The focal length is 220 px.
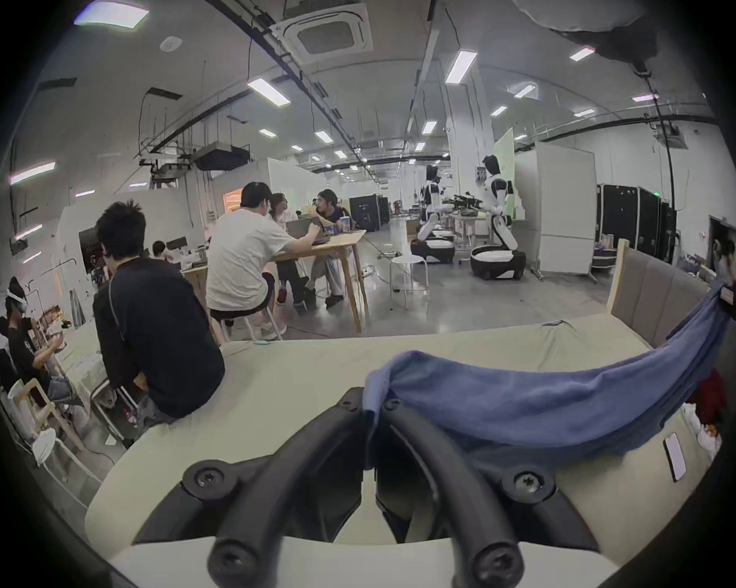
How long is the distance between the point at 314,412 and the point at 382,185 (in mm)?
7621

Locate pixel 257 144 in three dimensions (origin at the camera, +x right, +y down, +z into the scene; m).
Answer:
(-3.462, -4.691, 5.420)

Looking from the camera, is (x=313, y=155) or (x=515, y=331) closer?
(x=515, y=331)

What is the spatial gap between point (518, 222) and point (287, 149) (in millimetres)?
7236

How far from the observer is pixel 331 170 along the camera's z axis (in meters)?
6.941

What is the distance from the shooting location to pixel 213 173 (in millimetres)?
5396

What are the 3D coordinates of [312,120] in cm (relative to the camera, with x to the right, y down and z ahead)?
(-165.0, -516.7, 517.7)

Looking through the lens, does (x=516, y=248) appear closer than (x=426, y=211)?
Yes

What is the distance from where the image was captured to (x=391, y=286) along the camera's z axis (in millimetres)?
2595

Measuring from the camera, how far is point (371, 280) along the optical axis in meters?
2.980

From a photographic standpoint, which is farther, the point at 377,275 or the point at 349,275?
the point at 377,275

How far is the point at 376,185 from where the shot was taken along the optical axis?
22.847 feet

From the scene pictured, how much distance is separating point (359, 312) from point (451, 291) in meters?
1.045

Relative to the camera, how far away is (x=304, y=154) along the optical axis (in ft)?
21.752

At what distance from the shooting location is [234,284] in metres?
1.152

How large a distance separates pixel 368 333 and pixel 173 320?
1398 millimetres

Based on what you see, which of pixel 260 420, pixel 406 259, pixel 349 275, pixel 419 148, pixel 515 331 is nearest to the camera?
pixel 260 420

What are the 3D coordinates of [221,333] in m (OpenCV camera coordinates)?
(-0.999, 0.269, 1.300)

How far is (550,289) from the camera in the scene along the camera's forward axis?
2032 millimetres

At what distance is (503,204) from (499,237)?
1.510 ft

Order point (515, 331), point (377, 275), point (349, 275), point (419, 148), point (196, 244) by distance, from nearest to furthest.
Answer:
point (515, 331) → point (349, 275) → point (377, 275) → point (196, 244) → point (419, 148)

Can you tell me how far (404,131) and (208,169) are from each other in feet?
20.847

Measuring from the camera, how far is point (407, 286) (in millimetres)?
2567
